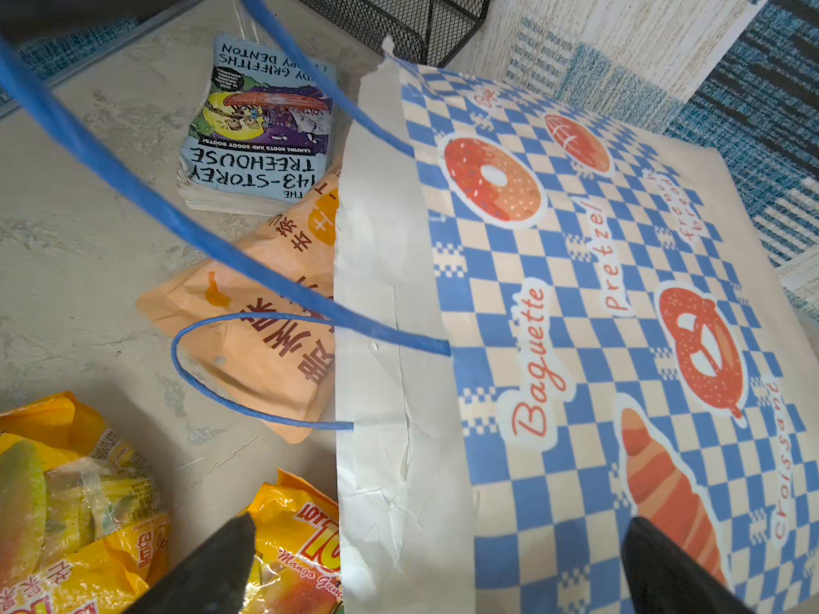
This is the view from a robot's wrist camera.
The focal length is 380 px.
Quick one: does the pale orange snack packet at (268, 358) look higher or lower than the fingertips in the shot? higher
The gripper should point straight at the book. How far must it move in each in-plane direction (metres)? left: 0.180 m, up: 0.071 m
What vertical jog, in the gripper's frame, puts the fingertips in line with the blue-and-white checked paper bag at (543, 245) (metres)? up: 0.049 m
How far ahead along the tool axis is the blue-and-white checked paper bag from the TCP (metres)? approximately 0.083 m
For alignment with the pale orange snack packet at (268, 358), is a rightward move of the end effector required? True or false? false
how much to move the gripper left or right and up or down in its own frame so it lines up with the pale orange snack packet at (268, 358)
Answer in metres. left: 0.129 m, down: 0.063 m
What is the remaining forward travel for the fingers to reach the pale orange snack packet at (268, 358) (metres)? approximately 0.192 m
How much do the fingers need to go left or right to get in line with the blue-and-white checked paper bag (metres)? right: 0.043 m
